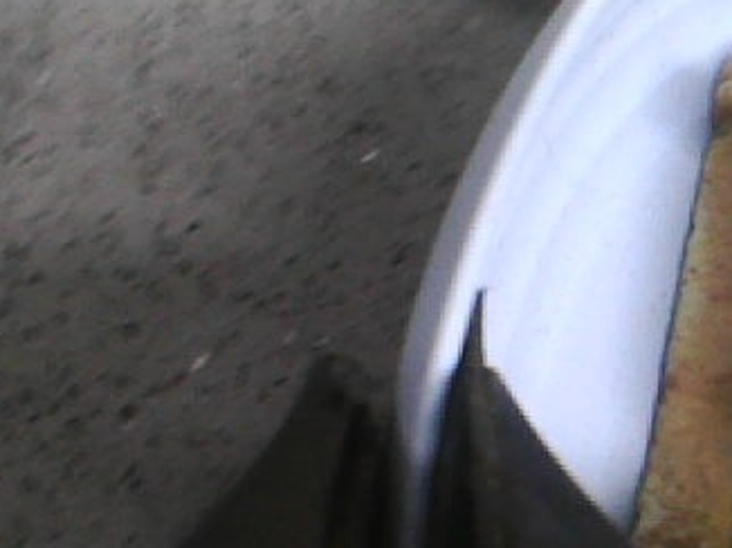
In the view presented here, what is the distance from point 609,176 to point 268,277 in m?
0.06

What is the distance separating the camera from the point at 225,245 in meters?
0.20

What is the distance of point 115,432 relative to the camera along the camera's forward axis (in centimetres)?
18.7

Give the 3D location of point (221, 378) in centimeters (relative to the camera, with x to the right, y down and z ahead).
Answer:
(-2.5, 1.8, 19.5)

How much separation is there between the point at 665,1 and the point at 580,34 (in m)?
0.06

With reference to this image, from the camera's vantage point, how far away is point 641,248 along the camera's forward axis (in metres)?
0.18

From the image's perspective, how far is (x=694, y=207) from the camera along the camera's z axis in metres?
0.19

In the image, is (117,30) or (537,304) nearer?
(537,304)

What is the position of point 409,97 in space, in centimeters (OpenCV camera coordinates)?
(0.9, -3.5, 21.4)

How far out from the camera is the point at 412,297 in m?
0.21

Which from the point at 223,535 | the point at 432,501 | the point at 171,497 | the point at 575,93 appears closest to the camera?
the point at 223,535

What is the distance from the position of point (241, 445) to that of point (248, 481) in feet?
0.33

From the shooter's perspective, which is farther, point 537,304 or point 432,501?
point 537,304

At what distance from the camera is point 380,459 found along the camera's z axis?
4.50 inches

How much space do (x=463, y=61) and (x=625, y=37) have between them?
5.3 centimetres

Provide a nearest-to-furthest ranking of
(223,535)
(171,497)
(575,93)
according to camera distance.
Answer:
(223,535), (575,93), (171,497)

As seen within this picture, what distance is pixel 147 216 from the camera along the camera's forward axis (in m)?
0.19

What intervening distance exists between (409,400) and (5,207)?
96 mm

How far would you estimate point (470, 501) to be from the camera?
0.307 ft

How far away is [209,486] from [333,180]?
5.9 cm

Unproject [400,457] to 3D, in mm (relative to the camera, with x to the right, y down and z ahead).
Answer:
(4, 18, 113)

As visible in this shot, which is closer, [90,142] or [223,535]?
[223,535]

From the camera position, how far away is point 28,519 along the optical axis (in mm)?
181
